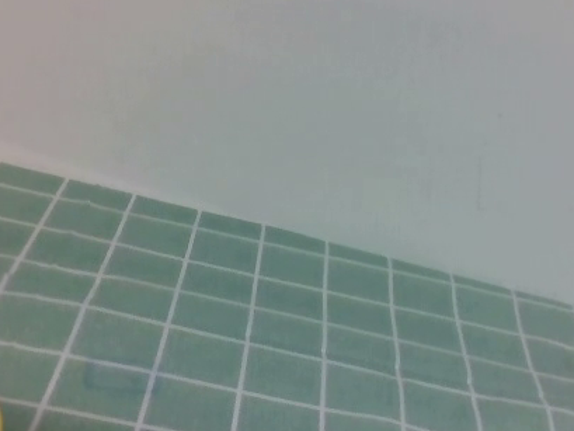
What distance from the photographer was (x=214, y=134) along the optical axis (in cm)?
60.9

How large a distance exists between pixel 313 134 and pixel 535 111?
0.503 ft

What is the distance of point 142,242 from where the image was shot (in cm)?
58.1

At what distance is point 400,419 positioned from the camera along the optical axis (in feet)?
1.604

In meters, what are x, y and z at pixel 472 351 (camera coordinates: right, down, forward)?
(0.124, 0.092, 0.562)

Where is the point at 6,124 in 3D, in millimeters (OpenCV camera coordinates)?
(-198, -64, 618)

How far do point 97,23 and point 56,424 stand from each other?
10.89 inches

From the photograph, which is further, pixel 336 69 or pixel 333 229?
pixel 333 229

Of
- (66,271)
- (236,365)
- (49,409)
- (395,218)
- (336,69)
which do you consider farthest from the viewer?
(395,218)

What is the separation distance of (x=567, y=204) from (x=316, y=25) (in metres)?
0.223

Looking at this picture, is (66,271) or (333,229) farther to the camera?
(333,229)

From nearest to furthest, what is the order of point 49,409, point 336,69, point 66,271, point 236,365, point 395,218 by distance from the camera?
1. point 49,409
2. point 236,365
3. point 66,271
4. point 336,69
5. point 395,218

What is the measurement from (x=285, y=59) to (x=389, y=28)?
0.237 feet

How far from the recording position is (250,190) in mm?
627

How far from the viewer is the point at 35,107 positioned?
61.1cm

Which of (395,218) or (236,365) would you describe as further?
(395,218)

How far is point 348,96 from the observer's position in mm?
586

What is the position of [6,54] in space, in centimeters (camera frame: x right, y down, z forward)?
(-18.9, -10.9, 59.3)

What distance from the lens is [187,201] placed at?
635mm

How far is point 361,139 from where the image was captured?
0.600 m

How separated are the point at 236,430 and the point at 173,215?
0.690ft

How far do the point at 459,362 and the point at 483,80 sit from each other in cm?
19.0

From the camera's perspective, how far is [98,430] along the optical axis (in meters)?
0.428
